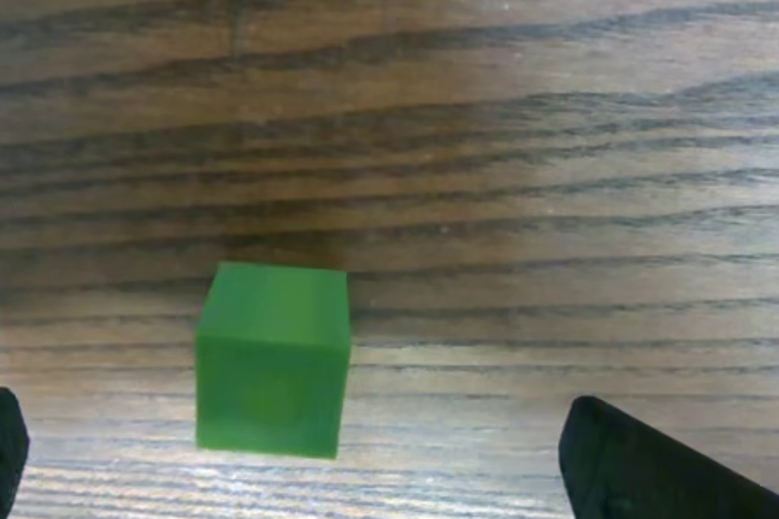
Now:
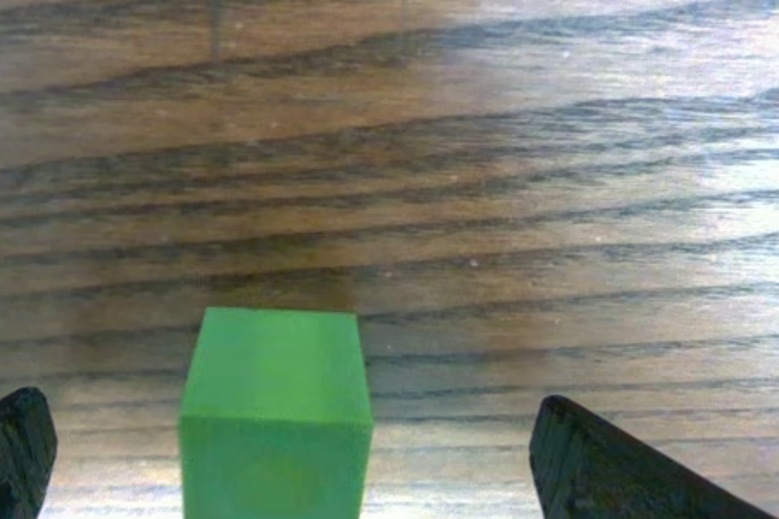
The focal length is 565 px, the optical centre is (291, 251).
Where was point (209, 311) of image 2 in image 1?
[221, 265]
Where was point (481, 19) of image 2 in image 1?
[447, 26]
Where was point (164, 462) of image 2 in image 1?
[181, 399]
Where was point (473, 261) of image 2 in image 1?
[443, 227]
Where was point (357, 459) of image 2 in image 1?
[337, 381]
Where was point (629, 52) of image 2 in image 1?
[571, 55]
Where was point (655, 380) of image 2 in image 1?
[604, 338]
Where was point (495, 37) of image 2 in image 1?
[459, 40]
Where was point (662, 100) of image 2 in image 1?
[599, 95]
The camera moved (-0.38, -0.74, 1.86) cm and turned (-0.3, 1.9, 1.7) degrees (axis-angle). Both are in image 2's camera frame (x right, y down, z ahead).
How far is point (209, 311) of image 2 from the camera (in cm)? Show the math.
Same point in image 1: (221, 265)
Lens distortion: small
Without the rotation = (221, 265) rotated by (0.3, -1.9, -1.7) degrees = (202, 264)
Disparity in y = 264 - 311 = -47 px
Pixels from centre = 264 - 251 = 13 px
Depth = (focal length · move down - pixels from centre · move ahead) / disparity = (565 · (-0.74) - 13 · 1.86) / (-47) = (-418.1 - 24.18) / (-47) = -442.28 / (-47) = 9.4 cm
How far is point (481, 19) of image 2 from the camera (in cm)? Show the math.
Same point in image 1: (447, 26)
Lens distortion: small
Without the rotation = (447, 26) rotated by (0.3, -1.9, -1.7) degrees = (421, 20)
Disparity in x = 421 - 481 = -60 px
Pixels from centre = 421 - 291 = 130 px
Depth = (focal length · move right - pixels from centre · move ahead) / disparity = (565 · (-0.38) - 130 · 1.86) / (-60) = (-214.7 - 241.8) / (-60) = -456.5 / (-60) = 7.6 cm
